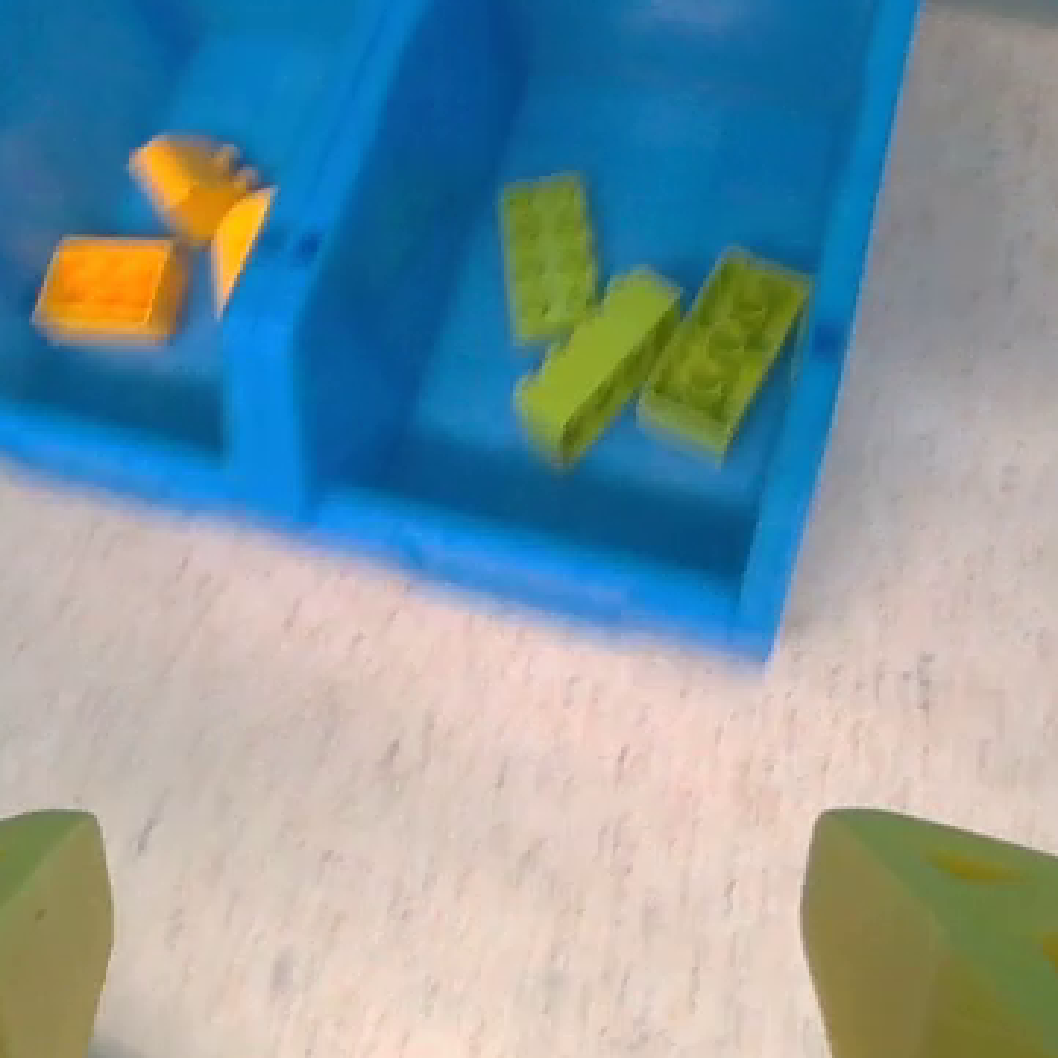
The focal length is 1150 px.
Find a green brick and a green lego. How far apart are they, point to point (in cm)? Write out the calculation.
Green brick: pixel (546, 244), depth ≈ 42.6 cm
Green lego: pixel (572, 397), depth ≈ 37.6 cm
Difference across the image ≈ 5.8 cm
Depth difference = 42.6 - 37.6 = 5.0 cm
Total distance = sqrt(difference across the image^2 + depth difference^2) = sqrt(5.8^2 + 5.0^2) = 7.7 cm
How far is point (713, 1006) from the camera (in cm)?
32.9
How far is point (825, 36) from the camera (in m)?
0.393
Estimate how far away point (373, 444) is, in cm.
39.2
